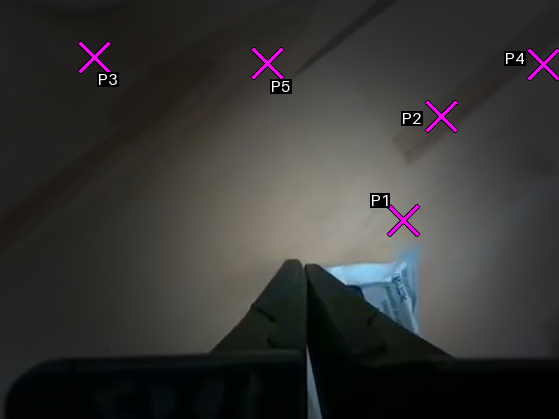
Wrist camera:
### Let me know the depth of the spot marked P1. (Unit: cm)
12.6cm

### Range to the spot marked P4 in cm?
13.3cm

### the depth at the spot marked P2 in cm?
12.5cm

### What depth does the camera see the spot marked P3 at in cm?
9.4cm

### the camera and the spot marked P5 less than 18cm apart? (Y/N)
Y

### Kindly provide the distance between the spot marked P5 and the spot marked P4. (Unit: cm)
10.0cm

